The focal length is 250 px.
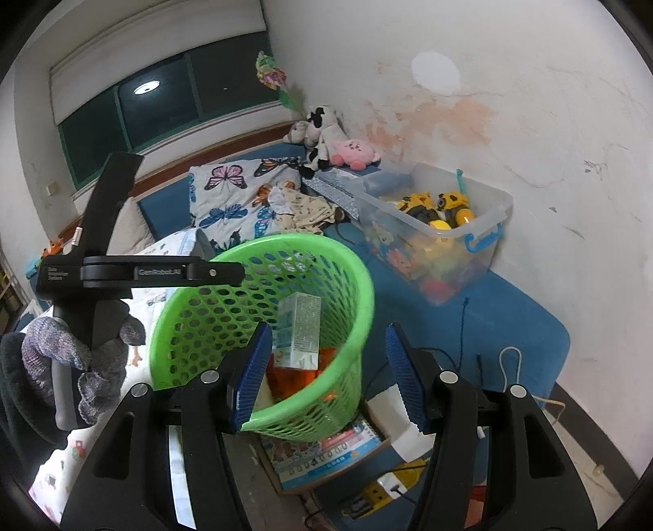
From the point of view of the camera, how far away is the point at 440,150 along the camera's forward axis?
0.761m

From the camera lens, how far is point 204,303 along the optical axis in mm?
356

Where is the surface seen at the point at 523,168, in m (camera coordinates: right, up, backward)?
(0.541, 0.268, -0.509)

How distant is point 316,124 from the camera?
121.8 centimetres

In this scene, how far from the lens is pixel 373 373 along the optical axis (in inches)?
21.09

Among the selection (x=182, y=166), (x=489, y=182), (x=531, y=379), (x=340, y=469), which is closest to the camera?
(x=340, y=469)

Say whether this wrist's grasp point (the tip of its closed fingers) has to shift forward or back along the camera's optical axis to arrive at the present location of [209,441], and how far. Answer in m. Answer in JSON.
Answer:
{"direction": "back", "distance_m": 0.080}

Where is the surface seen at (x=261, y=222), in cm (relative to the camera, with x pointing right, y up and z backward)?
(-32.6, 20.1, -117.7)

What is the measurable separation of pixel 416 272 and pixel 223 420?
69.4 centimetres

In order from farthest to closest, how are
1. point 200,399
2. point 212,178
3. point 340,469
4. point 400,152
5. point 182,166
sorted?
point 182,166 → point 212,178 → point 400,152 → point 340,469 → point 200,399

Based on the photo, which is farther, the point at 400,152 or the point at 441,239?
the point at 400,152

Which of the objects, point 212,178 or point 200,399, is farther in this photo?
point 212,178

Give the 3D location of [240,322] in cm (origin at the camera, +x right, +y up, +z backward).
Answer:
(-15.5, -10.0, -41.2)

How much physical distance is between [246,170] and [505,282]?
1297mm

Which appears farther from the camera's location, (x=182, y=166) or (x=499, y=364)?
(x=182, y=166)

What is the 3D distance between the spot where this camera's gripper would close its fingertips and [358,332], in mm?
95

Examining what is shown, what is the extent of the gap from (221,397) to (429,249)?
1.996 feet

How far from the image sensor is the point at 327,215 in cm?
112.6

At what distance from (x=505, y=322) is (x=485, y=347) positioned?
11.3cm

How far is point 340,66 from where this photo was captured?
989 millimetres

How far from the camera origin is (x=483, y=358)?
19.45 inches

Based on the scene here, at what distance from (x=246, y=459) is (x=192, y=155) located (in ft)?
5.851

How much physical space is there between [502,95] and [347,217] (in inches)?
33.10

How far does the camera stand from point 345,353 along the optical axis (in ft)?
0.676

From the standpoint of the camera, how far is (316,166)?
49.59 inches

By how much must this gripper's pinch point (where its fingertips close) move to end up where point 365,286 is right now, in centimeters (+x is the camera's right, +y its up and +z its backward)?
(3.6, 1.4, -12.6)

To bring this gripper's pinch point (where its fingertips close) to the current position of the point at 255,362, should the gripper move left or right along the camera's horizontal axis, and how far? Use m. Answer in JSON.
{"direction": "left", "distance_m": 0.030}
